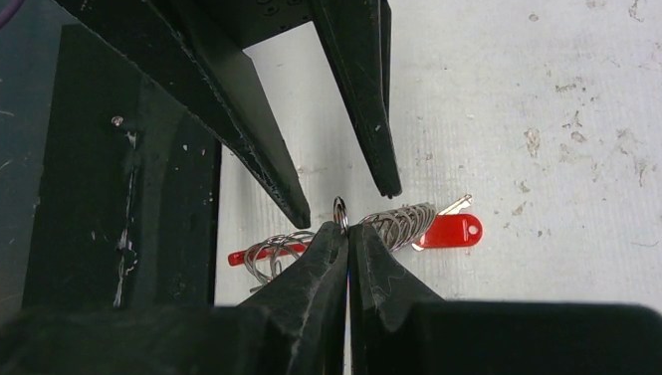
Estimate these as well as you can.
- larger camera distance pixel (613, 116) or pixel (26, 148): pixel (26, 148)
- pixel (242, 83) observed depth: 14.4 centimetres
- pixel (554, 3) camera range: 32.1 centimetres
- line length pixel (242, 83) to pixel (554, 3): 29.1 centimetres
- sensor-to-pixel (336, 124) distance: 31.9 centimetres
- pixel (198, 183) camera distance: 32.1 centimetres
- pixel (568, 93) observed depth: 30.5 centimetres
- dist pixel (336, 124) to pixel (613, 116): 20.0 centimetres
